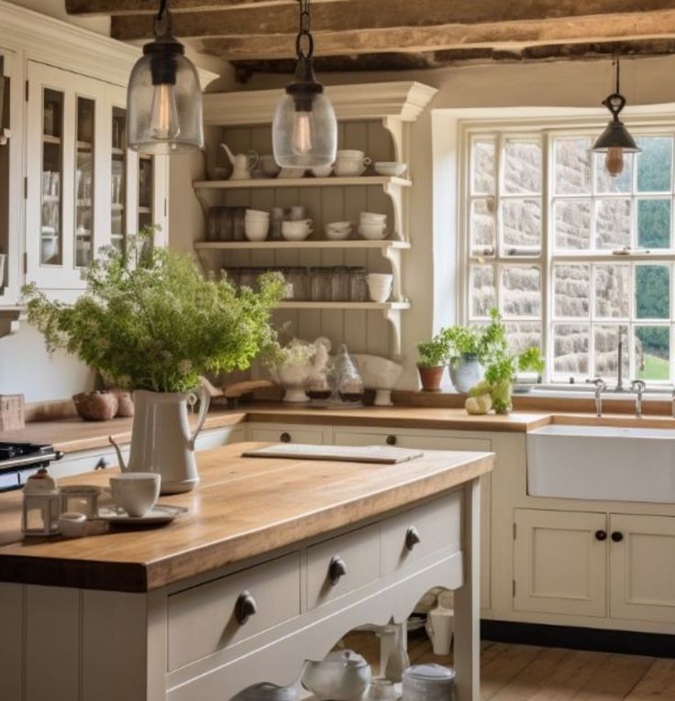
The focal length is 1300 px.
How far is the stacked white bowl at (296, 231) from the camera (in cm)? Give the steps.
Edges: (281, 229), (312, 229)
Actual size ≈ 15.5 cm
Size in pixels = 312 - 281 = 31 px
Depth = focal length × actual size / size in pixels = 1300 × 15.5 / 31 = 650.0 cm
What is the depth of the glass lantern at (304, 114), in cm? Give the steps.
Edges: (303, 58), (303, 169)
Actual size ≈ 29.0 cm
Size in pixels = 169 - 58 = 111 px
Depth = focal length × actual size / size in pixels = 1300 × 29.0 / 111 = 339.6 cm
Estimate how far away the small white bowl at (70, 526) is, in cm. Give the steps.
Edges: (57, 524), (86, 524)
Actual size ≈ 5.7 cm
Size in pixels = 86 - 57 = 29 px
Depth = focal length × actual size / size in pixels = 1300 × 5.7 / 29 = 255.5 cm
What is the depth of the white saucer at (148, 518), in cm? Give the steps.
Edges: (96, 517), (186, 512)
Actual size ≈ 19.2 cm
Size in pixels = √((186 - 96)² + (517 - 512)²) = 90 px
Depth = focal length × actual size / size in pixels = 1300 × 19.2 / 90 = 277.3 cm
